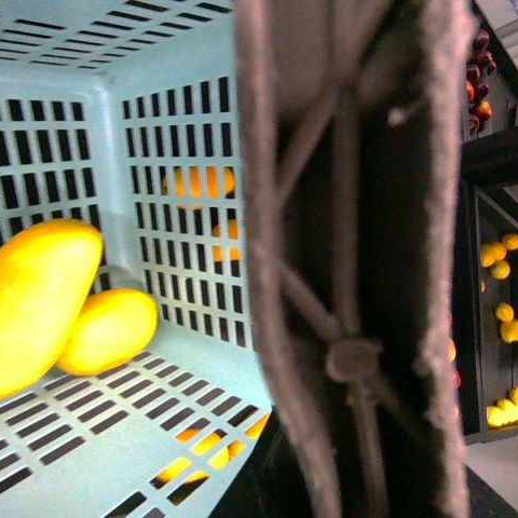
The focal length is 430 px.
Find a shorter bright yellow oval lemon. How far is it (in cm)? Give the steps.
Location: (111, 329)
Edge pixels: (93, 374), (133, 290)
Size in the image = sqrt((133 - 93)^2 + (374 - 290)^2) = 93 px
Physical size: about 6.1 cm
Depth = focal length * physical size / size in the image = 430 * 6.1 / 93 = 28.2 cm
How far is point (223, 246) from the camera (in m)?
0.29
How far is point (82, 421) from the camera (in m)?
0.25
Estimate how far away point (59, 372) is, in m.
0.29
